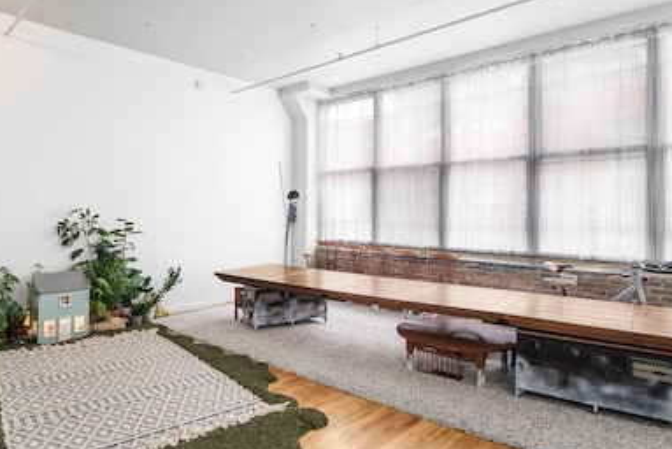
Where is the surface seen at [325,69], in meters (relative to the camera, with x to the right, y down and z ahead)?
(-0.21, -2.49, 6.87)

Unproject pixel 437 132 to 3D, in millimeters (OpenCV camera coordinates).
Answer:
(1503, -1420, 6766)

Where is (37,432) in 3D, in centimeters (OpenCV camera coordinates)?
(-194, 134, 266)

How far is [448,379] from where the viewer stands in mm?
3907

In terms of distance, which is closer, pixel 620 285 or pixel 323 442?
pixel 323 442

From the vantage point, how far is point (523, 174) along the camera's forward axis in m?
5.95

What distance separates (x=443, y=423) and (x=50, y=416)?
8.96 ft

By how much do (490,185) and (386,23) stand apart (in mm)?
2620

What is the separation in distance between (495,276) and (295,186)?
3847mm

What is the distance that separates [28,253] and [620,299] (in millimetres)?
6427

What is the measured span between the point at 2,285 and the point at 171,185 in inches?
97.3

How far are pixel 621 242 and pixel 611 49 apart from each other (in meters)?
2.24

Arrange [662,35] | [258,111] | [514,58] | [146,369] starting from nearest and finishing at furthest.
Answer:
[146,369] → [662,35] → [514,58] → [258,111]

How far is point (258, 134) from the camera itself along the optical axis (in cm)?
750

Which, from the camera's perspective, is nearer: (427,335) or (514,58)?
(427,335)

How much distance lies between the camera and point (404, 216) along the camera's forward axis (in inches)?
282

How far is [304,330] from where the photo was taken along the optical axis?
5292mm

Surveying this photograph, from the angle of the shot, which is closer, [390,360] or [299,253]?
[390,360]

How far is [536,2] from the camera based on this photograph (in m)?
4.79

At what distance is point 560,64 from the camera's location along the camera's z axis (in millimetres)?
5675

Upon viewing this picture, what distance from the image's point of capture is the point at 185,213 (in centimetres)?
638

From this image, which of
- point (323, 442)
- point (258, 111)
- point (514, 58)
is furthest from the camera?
point (258, 111)

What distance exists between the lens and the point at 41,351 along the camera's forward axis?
4178 mm
